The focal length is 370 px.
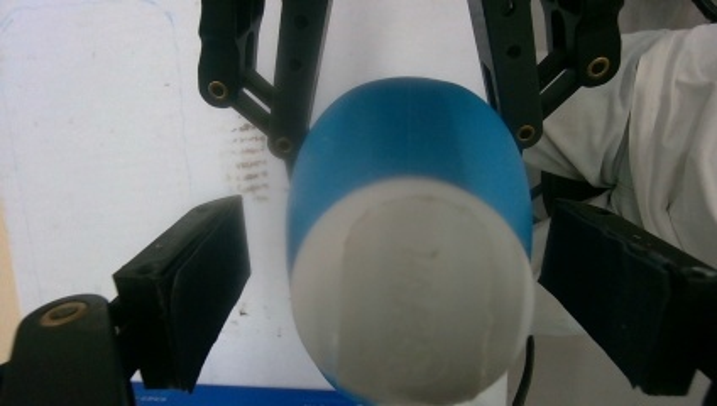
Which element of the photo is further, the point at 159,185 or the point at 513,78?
the point at 159,185

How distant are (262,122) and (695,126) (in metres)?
0.46

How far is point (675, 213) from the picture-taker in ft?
1.30

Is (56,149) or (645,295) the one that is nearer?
(645,295)

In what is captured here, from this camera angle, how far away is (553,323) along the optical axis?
0.49 m

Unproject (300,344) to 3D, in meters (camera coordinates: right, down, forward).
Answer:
(-0.058, 0.140, 0.364)

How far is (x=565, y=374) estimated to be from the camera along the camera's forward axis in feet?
3.52

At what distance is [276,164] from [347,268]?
29.1 centimetres

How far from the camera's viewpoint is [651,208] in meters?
0.41

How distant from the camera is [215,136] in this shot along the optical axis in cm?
33.8

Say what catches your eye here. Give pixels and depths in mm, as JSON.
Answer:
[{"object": "white cap", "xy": [413, 286], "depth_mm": 60}]

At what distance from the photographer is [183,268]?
3.43 inches

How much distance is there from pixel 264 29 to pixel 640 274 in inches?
12.84

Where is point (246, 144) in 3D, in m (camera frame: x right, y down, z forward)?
(-0.104, -0.054, 0.337)

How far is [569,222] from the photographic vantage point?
107mm

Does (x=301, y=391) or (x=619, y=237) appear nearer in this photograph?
(x=619, y=237)

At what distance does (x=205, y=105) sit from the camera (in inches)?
13.19

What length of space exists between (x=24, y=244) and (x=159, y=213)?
15.3 cm
